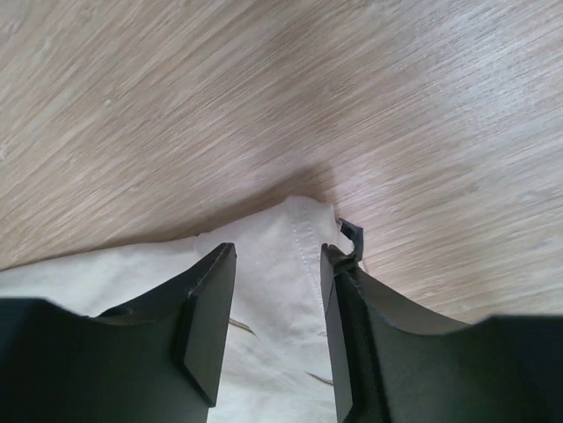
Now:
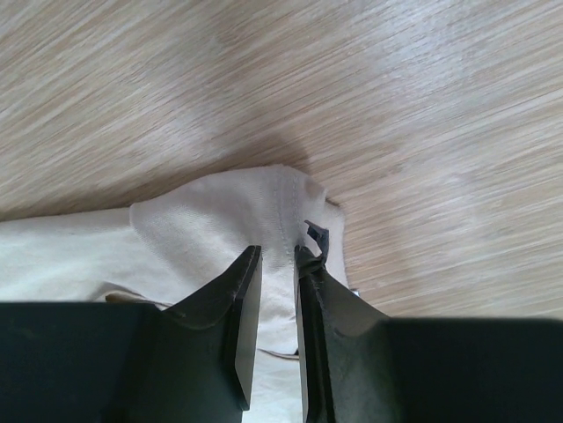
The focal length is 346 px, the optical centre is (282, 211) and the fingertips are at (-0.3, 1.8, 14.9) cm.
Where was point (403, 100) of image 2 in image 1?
[475, 127]
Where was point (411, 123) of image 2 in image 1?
[483, 147]
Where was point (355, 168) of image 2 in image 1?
[435, 188]
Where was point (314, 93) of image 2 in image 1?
[400, 125]
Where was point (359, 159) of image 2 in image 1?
[438, 180]
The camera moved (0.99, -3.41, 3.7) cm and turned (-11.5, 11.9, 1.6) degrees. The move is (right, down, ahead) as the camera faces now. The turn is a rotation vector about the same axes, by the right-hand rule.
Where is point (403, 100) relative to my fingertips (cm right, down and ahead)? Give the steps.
Same point in image 1: (475, 127)
Lens distortion: small
With the camera's turn undone = (475, 127) rotated by (11.5, -11.9, -1.6) degrees = (396, 55)
Shift in y = 55 - 100 = -45 px
Pixels from centre = 55 - 211 = -156 px
Depth = (focal length · move down - pixels from centre · move ahead) / shift = (346 · (-3.41) - (-156) · 3.7) / (-45) = (-1179.86 - (-577.2)) / (-45) = -602.66 / (-45) = 13.4 cm
Right of the camera = (x - centre x) · depth / focal length = (403 - 282) · 13.4 / 346 = 4.7 cm
Down from the camera = (y - centre y) · depth / focal length = (100 - 211) · 13.4 / 346 = -4.3 cm
Offset = (right, down, depth) - fingertips = (4.7, -4.3, 13.4) - (-0.3, 1.8, 14.9) = (5.0, -6.1, -1.5) cm
Between the fingers? no
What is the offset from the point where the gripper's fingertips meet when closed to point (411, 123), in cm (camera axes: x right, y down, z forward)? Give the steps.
Same point in image 1: (483, 147)
Lens distortion: small
With the camera's turn undone = (483, 147) rotated by (11.5, -11.9, -1.6) degrees = (402, 76)
Shift in y = 76 - 123 = -47 px
Pixels from centre = 76 - 211 = -135 px
Depth = (focal length · move down - pixels from centre · move ahead) / shift = (346 · (-3.41) - (-135) · 3.7) / (-47) = (-1179.86 - (-499.5)) / (-47) = -680.36 / (-47) = 14.5 cm
Right of the camera = (x - centre x) · depth / focal length = (411 - 282) · 14.5 / 346 = 5.4 cm
Down from the camera = (y - centre y) · depth / focal length = (123 - 211) · 14.5 / 346 = -3.7 cm
Offset = (right, down, depth) - fingertips = (5.4, -3.7, 14.5) - (-0.3, 1.8, 14.9) = (5.7, -5.5, -0.4) cm
Between the fingers? no
